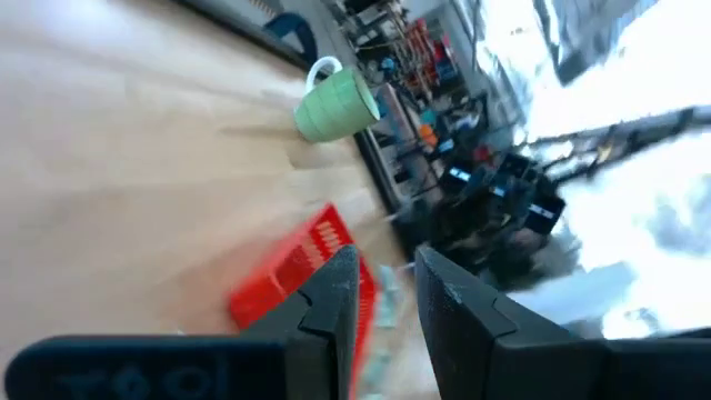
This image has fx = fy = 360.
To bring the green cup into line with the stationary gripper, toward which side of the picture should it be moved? right
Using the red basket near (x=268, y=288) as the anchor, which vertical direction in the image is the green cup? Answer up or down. up
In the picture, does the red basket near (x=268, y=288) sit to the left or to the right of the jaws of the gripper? left
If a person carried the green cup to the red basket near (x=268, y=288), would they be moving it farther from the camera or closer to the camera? closer
